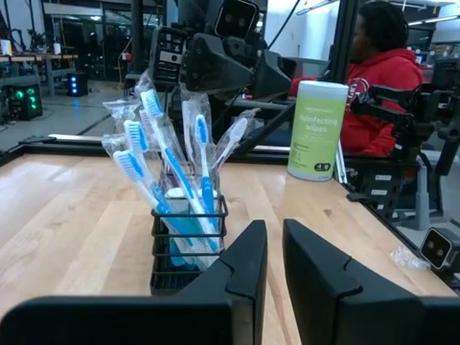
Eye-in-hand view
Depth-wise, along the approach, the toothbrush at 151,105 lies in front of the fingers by 208 mm.
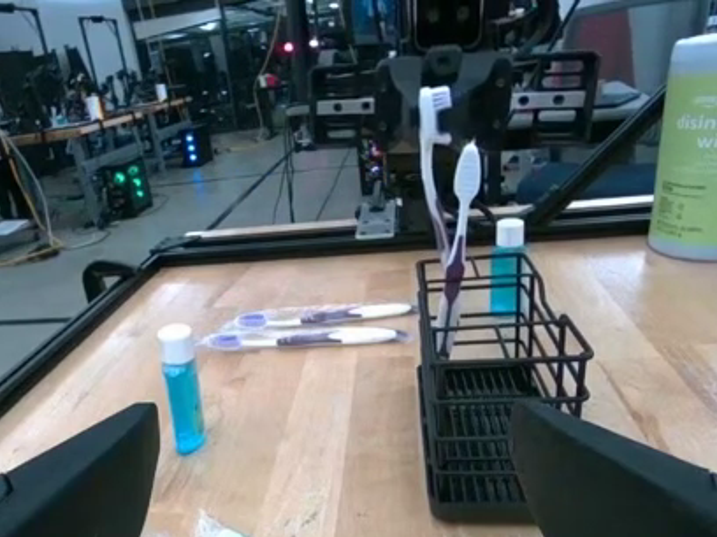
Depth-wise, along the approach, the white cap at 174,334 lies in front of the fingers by 264 mm.
